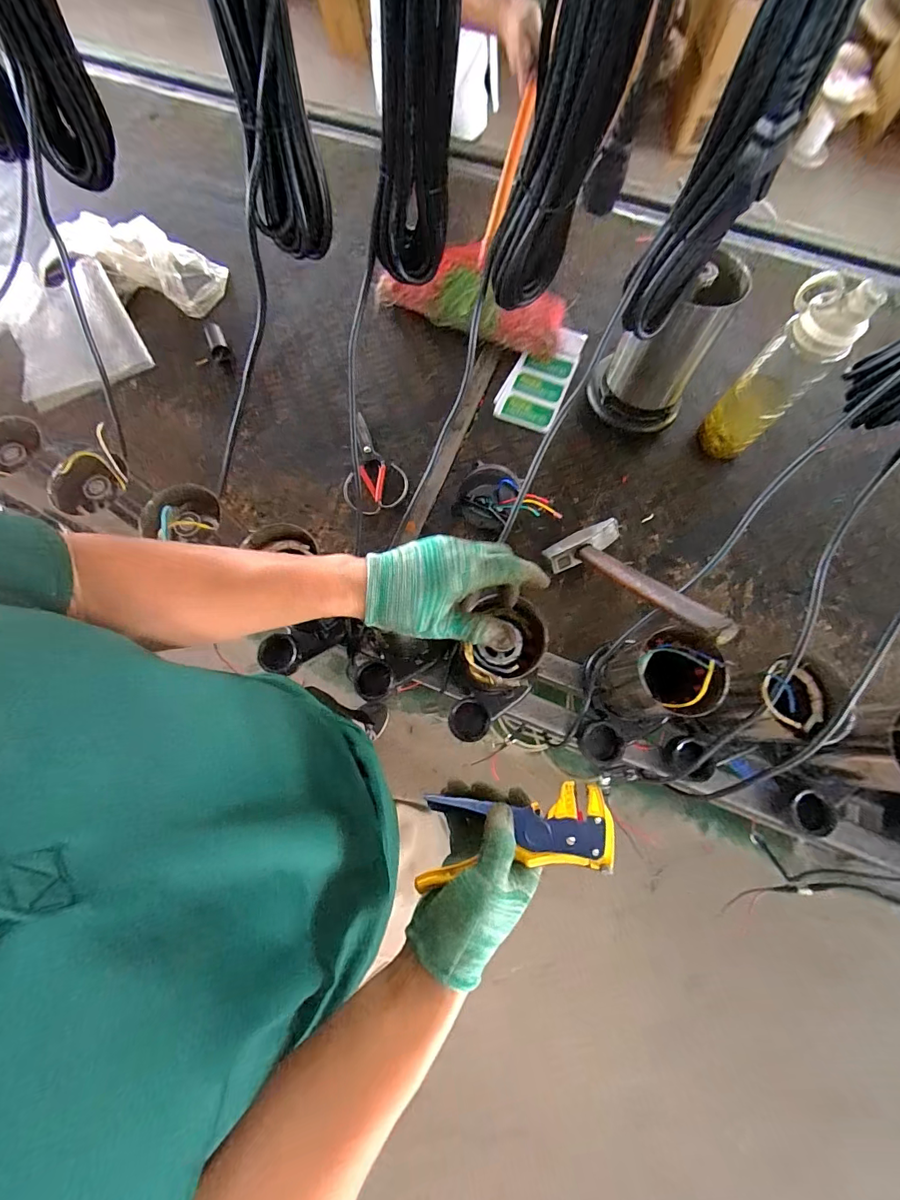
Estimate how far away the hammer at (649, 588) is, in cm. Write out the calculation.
Edges: (543, 551), (738, 634)
Actual size across the view ~ 26.4 cm
Size in pixels = sqrt((738 - 543)**2 + (634 - 551)**2) = 212 px
Focal length ~ 430 px
Depth = focal length * actual size / size in pixels = 430 * 26.4 / 212 = 53.5 cm
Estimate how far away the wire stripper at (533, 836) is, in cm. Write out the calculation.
Edges: (415, 880), (614, 859)
Actual size across the view ~ 17.7 cm
Size in pixels = sqrt((614 - 415)**2 + (880 - 859)**2) = 200 px
Depth = focal length * actual size / size in pixels = 430 * 17.7 / 200 = 38.1 cm
